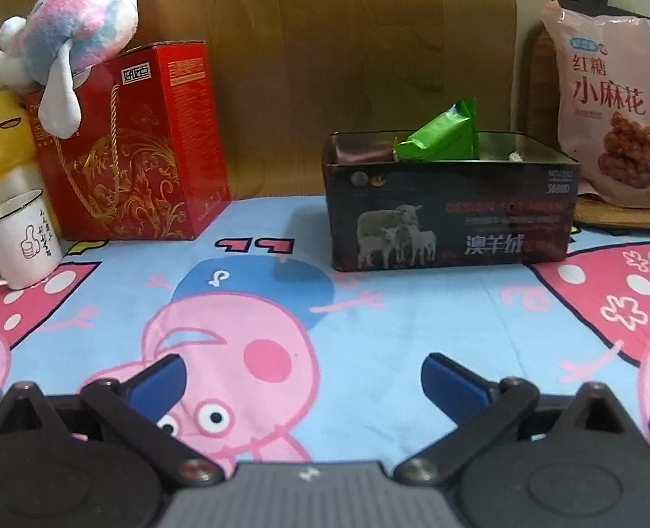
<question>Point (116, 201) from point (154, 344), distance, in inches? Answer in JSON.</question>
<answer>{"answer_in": 7.8}</answer>
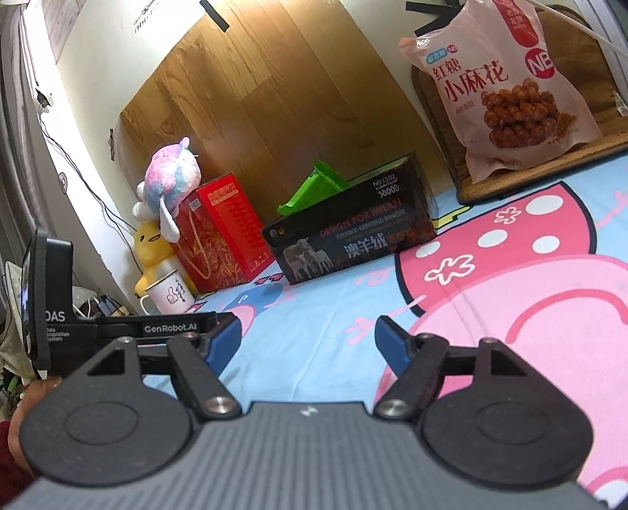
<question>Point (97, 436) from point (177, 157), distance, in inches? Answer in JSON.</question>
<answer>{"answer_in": 23.3}</answer>
